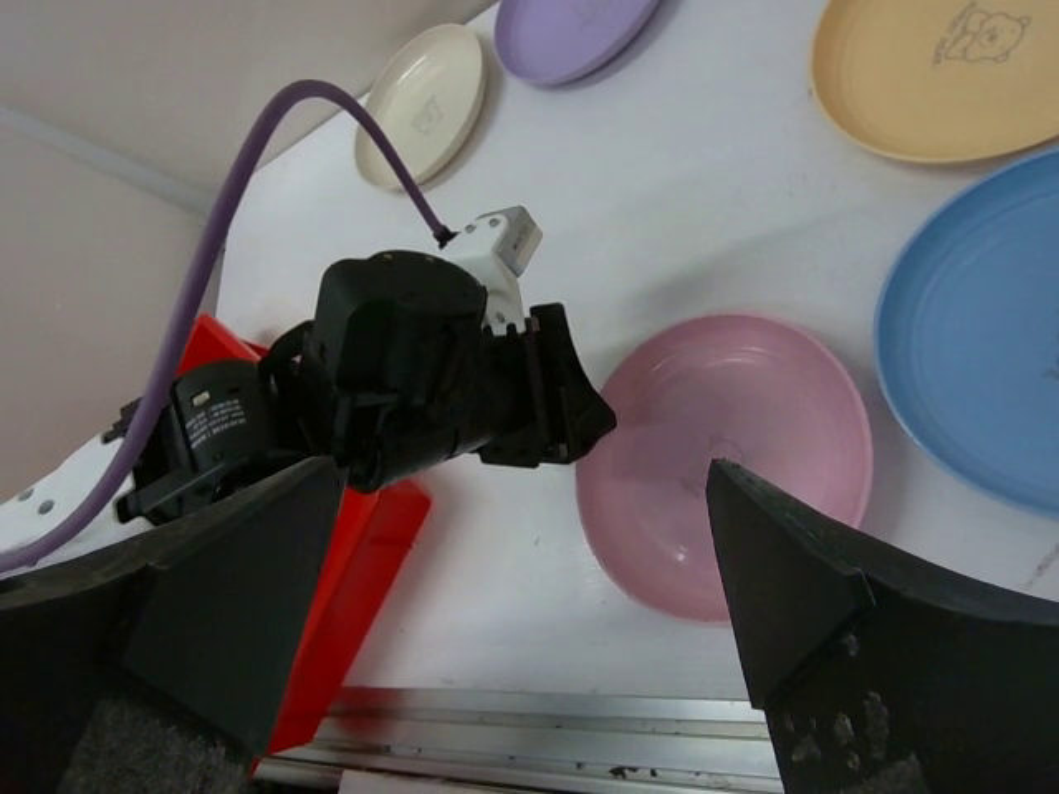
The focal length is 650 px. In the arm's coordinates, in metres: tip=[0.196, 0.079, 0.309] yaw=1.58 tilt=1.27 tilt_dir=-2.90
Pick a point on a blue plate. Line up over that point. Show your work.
Blue plate: at (968, 305)
Where the gripper would land: (845, 556)
Error right in the image: about 0.085 m
Error up in the image: about 0.135 m
Image right, in the arm's axes = (cos(yaw), sin(yaw)) = (cos(1.58), sin(1.58)) = (-0.009, 1.000)
Image up, in the arm's axes = (-sin(yaw), cos(yaw)) = (-1.000, -0.009)
Move = error right * image right + error up * image up = 0.085 * (-0.009, 1.000) + 0.135 * (-1.000, -0.009) = (-0.136, 0.084) m
Target = tip + move = (0.196, 0.079) + (-0.136, 0.084) = (0.060, 0.163) m
Length of the move = sqrt((-0.136)^2 + 0.084^2) = 0.160 m
Lined up to begin with (within 0.02 m)? 0.160 >= 0.02, so no
